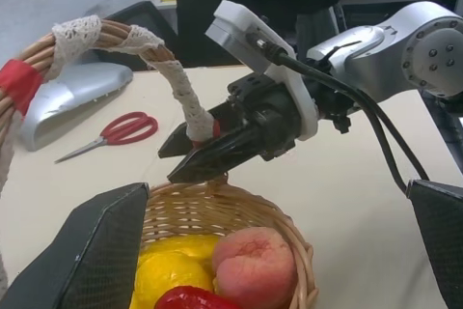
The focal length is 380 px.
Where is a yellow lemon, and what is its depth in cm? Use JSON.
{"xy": [163, 271], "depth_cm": 28.1}
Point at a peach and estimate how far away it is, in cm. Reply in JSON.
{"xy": [253, 264], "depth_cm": 24.6}
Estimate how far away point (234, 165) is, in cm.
26.5
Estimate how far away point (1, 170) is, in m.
0.14
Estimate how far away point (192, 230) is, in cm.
33.7
